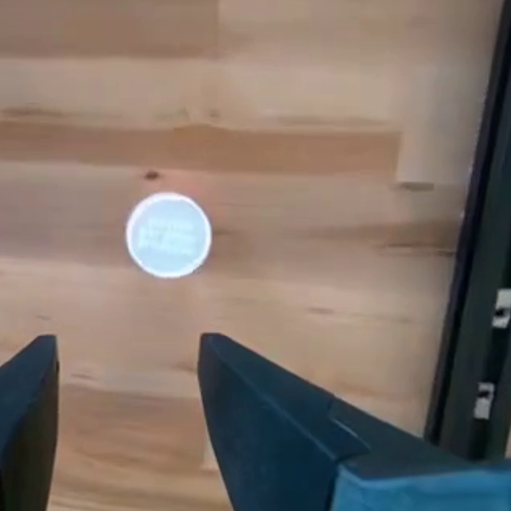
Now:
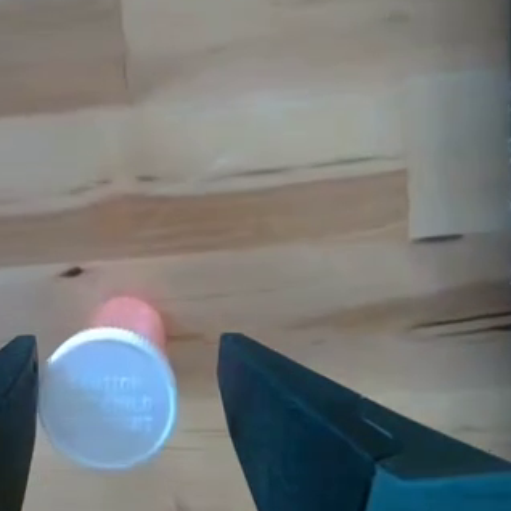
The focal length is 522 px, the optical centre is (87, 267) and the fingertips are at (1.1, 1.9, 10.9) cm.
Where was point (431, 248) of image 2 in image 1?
[407, 192]
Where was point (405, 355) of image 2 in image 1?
[375, 265]
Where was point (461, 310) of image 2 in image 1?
[420, 238]
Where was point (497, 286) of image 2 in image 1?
[448, 225]
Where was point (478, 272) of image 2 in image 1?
[437, 213]
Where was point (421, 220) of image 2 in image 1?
[405, 171]
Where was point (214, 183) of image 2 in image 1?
[262, 125]
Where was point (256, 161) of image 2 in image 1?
[293, 113]
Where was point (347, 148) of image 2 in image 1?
[359, 112]
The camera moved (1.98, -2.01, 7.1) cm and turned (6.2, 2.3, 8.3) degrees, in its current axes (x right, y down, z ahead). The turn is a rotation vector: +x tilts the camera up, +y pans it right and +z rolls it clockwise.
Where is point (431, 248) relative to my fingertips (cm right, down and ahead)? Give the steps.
In image 1: (407, 192)
Lens distortion: small
With the camera's turn undone = (407, 192) rotated by (-6.2, -2.3, -8.3) degrees = (365, 208)
Parallax in x = 365 - 431 = -66 px
Pixels from centre = 365 - 87 = 278 px
Depth = (focal length * move right - pixels from centre * move ahead) / parallax = (522 * 1.98 - 278 * 7.1) / (-66) = (1033.56 - 1973.8) / (-66) = -940.24 / (-66) = 14.2 cm
Right of the camera = (x - centre x) * depth / focal length = (431 - 87) * 14.2 / 522 = 9.4 cm
Down from the camera = (y - centre y) * depth / focal length = (248 - 267) * 14.2 / 522 = -0.5 cm
Offset = (right, down, depth) - fingertips = (9.4, -0.5, 14.2) - (1.1, 1.9, 10.9) = (8.3, -2.4, 3.3) cm
Would the fingertips close on that exact spot? no
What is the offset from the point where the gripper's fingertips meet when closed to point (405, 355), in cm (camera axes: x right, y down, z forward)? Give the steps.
In image 1: (375, 265)
Lens distortion: small
With the camera's turn undone = (375, 265) rotated by (-6.2, -2.3, -8.3) degrees = (349, 282)
Parallax in y = 282 - 355 = -73 px
Pixels from centre = 282 - 267 = 15 px
Depth = (focal length * move down - pixels from centre * move ahead) / parallax = (522 * (-2.01) - 15 * 7.1) / (-73) = (-1049.22 - 106.5) / (-73) = -1155.72 / (-73) = 15.8 cm
Right of the camera = (x - centre x) * depth / focal length = (405 - 87) * 15.8 / 522 = 9.6 cm
Down from the camera = (y - centre y) * depth / focal length = (355 - 267) * 15.8 / 522 = 2.7 cm
Offset = (right, down, depth) - fingertips = (9.6, 2.7, 15.8) - (1.1, 1.9, 10.9) = (8.5, 0.8, 4.9) cm
Would the fingertips close on that exact spot? no
